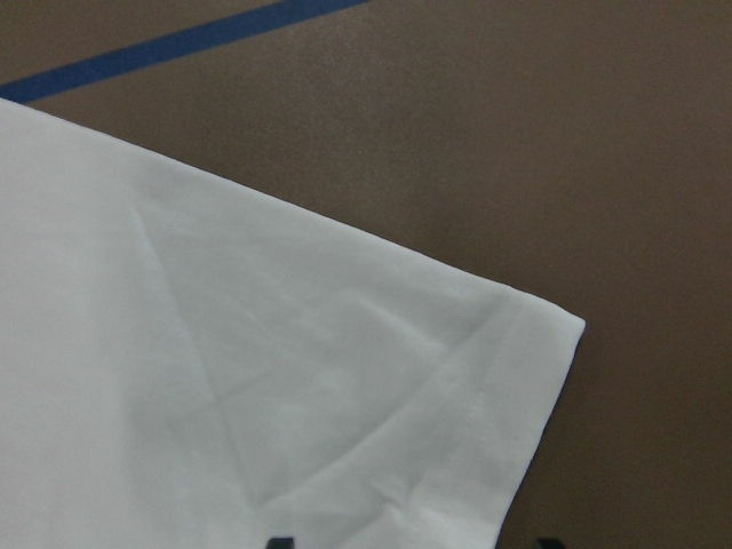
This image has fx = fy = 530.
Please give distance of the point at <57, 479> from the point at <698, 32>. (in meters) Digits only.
0.265
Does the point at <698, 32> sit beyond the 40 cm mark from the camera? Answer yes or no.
No
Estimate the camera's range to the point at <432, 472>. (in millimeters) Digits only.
167
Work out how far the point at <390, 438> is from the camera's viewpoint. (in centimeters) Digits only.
16.9
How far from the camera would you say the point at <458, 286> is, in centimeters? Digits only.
17.5
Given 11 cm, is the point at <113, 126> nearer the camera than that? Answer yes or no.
No
